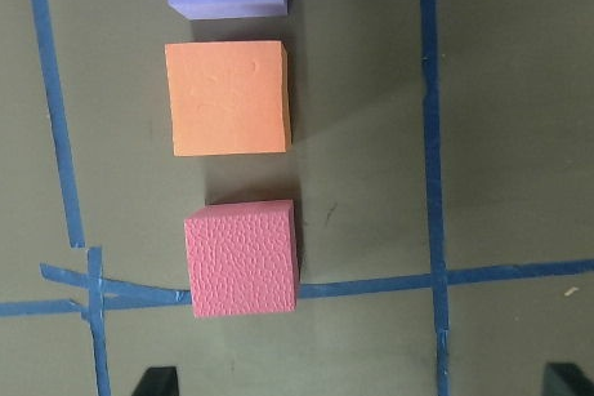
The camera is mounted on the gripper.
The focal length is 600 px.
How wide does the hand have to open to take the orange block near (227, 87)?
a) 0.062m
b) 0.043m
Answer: a
